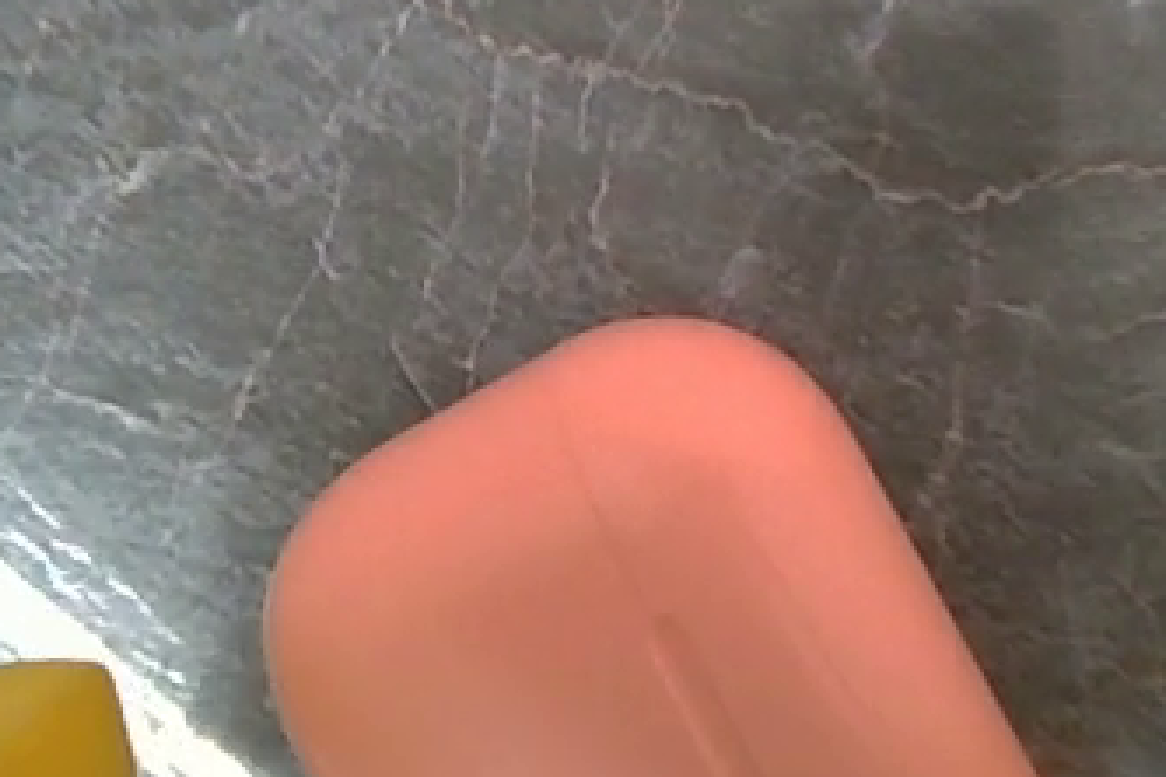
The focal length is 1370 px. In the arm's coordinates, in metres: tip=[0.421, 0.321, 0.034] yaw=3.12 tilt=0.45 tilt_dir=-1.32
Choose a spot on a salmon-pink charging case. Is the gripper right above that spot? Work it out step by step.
Salmon-pink charging case: pixel (670, 729)
Where the gripper would land: (723, 723)
Error right in the image ≈ -0.002 m
Error up in the image ≈ 0.002 m
Image right, in the arm's axes = (cos(yaw), sin(yaw)) = (cos(3.12), sin(3.12)) = (-1.000, 0.022)
Image up, in the arm's axes = (-sin(yaw), cos(yaw)) = (-0.022, -1.000)
Move = error right × image right + error up × image up = -0.002 × (-1.000, 0.022) + 0.002 × (-0.022, -1.000) = (0.002, -0.002) m
Target = tip + move = (0.421, 0.321) + (0.002, -0.002) = (0.423, 0.319) m
Length of the move = √(0.002² + (-0.002)²) = 0.003 m
Lined up (within 0.02 m)? 0.003 < 0.02, so yes
